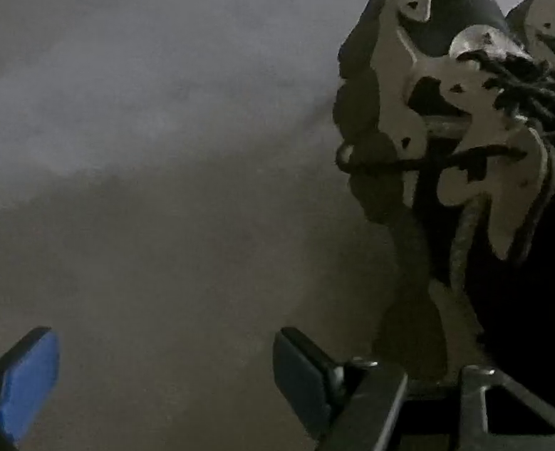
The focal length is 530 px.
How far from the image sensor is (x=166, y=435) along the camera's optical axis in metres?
0.24

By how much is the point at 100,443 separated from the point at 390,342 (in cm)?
15.8

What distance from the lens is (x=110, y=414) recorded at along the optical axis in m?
0.24

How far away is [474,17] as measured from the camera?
20.6 centimetres

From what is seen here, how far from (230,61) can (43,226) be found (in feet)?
0.53

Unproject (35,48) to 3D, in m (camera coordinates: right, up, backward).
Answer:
(-0.166, 0.125, -0.329)

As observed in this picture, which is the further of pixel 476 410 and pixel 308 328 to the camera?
pixel 308 328

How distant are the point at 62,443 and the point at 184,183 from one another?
159 mm

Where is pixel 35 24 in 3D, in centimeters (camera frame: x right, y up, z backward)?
(-17.1, 14.8, -33.8)

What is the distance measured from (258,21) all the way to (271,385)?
24.6cm

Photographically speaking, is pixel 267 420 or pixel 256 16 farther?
pixel 256 16

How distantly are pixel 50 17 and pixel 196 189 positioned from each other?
18.2 centimetres

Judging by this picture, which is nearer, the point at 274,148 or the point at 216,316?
the point at 216,316

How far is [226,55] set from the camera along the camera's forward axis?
1.123ft

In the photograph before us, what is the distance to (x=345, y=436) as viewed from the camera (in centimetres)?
7.6

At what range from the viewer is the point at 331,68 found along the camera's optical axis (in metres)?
0.35

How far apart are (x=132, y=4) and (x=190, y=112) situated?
0.358ft

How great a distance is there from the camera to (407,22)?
0.701ft

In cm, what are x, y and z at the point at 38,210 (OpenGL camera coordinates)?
(-13.6, 0.8, -28.2)

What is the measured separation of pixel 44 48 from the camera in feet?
1.08

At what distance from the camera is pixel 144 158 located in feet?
1.00

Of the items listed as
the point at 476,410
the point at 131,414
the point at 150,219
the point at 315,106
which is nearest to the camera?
the point at 476,410

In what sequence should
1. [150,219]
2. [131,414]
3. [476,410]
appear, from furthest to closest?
[150,219]
[131,414]
[476,410]
